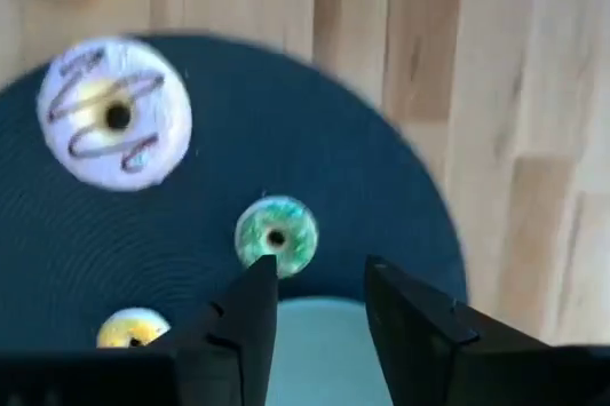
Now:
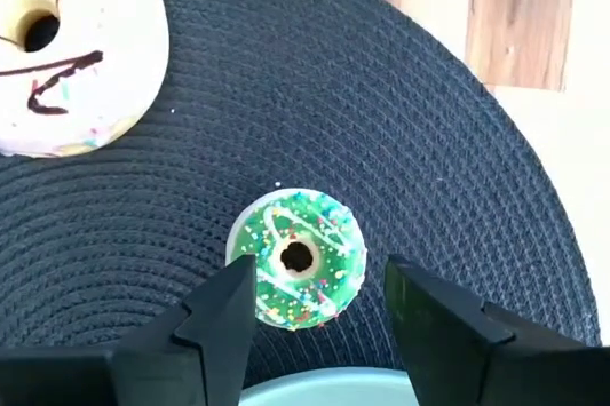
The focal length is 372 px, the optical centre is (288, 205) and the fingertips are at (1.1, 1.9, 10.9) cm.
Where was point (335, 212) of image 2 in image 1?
[294, 213]
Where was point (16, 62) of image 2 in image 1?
[112, 144]
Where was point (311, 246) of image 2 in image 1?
[280, 233]
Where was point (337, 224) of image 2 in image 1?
[294, 220]
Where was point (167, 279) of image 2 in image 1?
[201, 251]
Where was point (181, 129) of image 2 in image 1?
[201, 166]
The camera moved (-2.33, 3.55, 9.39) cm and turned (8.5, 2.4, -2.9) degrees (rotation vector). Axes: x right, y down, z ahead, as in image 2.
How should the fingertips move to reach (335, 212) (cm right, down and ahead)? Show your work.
Match in image 1: (294, 213)
Lens distortion: small
With the camera's turn undone = (294, 213) rotated by (-8.5, -2.4, 2.9) degrees = (277, 269)
Parallax in x = 277 - 335 = -58 px
Pixels from centre = 277 - 288 = -11 px
Depth = (focal length * move right - pixels from centre * move ahead) / parallax = (372 * (-2.33) - (-11) * 9.39) / (-58) = (-866.76 - (-103.29)) / (-58) = -763.47 / (-58) = 13.2 cm
Right of the camera = (x - centre x) * depth / focal length = (335 - 288) * 13.2 / 372 = 1.7 cm
Down from the camera = (y - centre y) * depth / focal length = (212 - 205) * 13.2 / 372 = 0.2 cm
From the fingertips = (right, down, depth) - fingertips = (1.7, 0.2, 13.2) - (1.1, 1.9, 10.9) = (0.6, -1.7, 2.3) cm
Would closing now pinch that exact spot? no
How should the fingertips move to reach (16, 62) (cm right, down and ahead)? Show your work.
Match in image 1: (112, 144)
Lens distortion: small
With the camera's turn undone = (112, 144) rotated by (-8.5, -2.4, 2.9) degrees = (97, 190)
Parallax in y = 190 - 62 = 128 px
Pixels from centre = 190 - 205 = -15 px
Depth = (focal length * move down - pixels from centre * move ahead) / parallax = (372 * 3.55 - (-15) * 9.39) / 128 = (1320.6 - (-140.85)) / 128 = 1461.45 / 128 = 11.4 cm
Right of the camera ≈ -8.5 cm
Down from the camera ≈ -4.4 cm
From the fingertips = (right, down, depth) - fingertips = (-8.5, -4.4, 11.4) - (1.1, 1.9, 10.9) = (-9.6, -6.3, 0.5) cm
Would closing now pinch that exact spot? no
